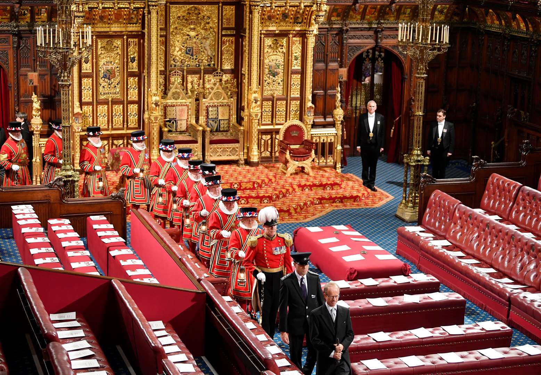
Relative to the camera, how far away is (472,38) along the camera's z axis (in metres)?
17.7

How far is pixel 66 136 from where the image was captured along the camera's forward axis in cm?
1225

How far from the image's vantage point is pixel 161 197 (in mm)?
12352

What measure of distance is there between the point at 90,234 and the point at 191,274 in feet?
10.4

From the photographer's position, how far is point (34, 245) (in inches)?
420

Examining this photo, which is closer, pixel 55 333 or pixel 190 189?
pixel 55 333

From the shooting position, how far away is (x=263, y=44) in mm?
16281

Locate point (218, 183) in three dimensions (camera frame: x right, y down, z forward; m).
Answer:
(-0.64, -0.05, 10.59)

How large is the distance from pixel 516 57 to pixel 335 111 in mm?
3606

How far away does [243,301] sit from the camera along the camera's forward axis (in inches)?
373

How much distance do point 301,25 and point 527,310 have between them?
27.9 ft

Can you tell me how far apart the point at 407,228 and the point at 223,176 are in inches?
164

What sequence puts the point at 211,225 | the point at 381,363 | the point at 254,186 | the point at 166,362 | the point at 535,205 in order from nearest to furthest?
1. the point at 166,362
2. the point at 381,363
3. the point at 211,225
4. the point at 535,205
5. the point at 254,186

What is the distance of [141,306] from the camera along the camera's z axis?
818 cm

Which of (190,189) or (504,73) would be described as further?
(504,73)

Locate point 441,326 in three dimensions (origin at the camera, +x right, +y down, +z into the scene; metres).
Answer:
(1.88, 1.53, 9.35)

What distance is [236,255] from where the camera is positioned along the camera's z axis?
30.3 ft

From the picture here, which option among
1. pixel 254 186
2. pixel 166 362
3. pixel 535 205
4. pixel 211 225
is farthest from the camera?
pixel 254 186

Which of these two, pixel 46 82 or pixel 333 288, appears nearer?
pixel 333 288

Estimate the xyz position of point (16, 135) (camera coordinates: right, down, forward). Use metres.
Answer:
(-3.93, -0.80, 13.16)

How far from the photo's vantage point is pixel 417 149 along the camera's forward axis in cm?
1383

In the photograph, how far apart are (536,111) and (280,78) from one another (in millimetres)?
4867

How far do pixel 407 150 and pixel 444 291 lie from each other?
7276 mm
